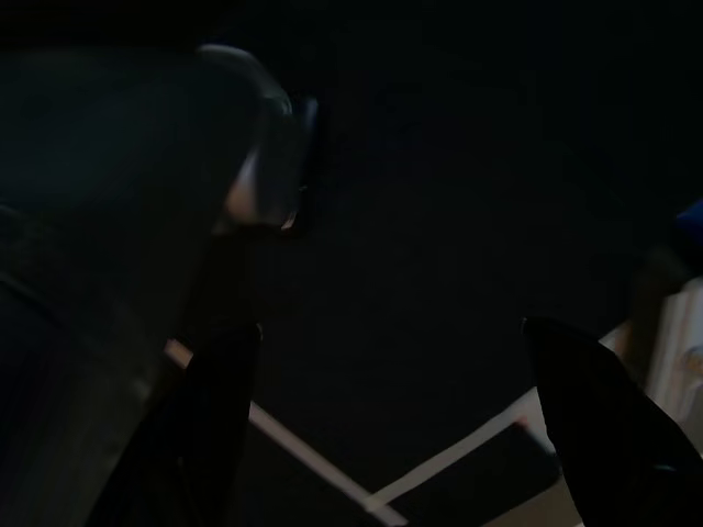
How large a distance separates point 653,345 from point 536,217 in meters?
0.18

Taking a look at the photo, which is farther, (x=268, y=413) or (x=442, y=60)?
(x=268, y=413)

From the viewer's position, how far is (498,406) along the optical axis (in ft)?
1.88

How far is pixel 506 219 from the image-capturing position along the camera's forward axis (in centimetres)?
49.6

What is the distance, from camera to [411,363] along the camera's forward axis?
56.3 centimetres

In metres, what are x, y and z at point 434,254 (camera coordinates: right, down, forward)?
(0.095, -0.005, 0.515)

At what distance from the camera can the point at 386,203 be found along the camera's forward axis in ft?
1.65

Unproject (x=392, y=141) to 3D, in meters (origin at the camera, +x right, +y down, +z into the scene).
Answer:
(0.044, -0.127, 0.484)

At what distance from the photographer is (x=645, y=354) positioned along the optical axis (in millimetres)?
473

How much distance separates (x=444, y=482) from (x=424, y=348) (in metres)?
0.20

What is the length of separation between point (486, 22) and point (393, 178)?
0.18 m

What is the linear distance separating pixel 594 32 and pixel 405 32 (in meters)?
0.19

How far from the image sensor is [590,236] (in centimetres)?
49.1

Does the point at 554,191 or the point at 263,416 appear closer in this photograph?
the point at 554,191

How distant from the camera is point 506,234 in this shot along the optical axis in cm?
50.0

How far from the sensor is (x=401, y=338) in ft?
1.81

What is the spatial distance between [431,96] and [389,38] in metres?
0.07

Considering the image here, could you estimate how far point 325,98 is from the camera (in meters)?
0.48

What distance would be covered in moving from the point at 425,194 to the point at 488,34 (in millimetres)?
173

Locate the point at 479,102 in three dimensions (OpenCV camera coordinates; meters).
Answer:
(0.134, -0.163, 0.466)

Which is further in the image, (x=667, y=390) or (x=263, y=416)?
(x=263, y=416)
